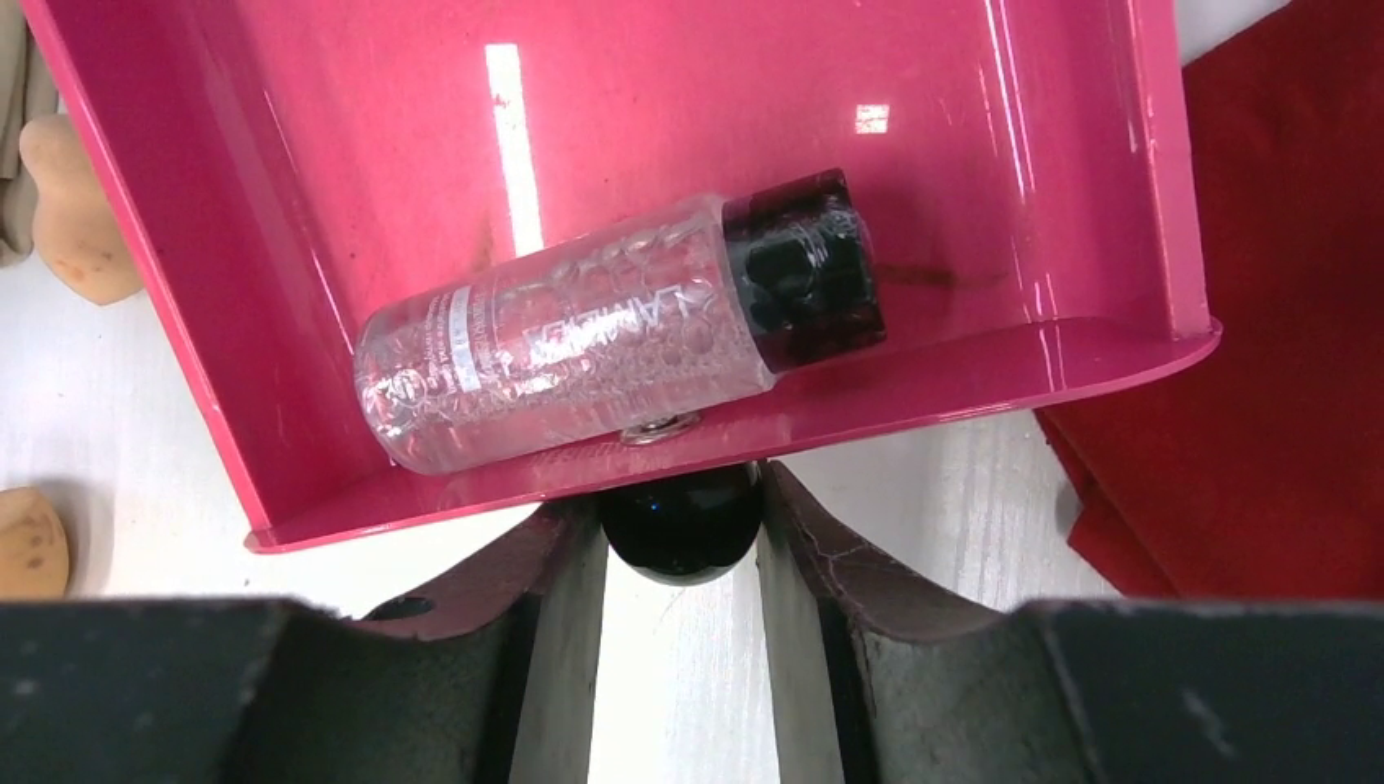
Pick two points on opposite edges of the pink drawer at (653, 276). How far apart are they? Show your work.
Actual size ≈ 17.6 cm
Edges: (144, 276), (1205, 276)
Apparent size = 1205 - 144 = 1061 px
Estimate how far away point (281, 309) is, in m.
0.149
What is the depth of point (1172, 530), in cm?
13.8
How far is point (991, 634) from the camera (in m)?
0.041
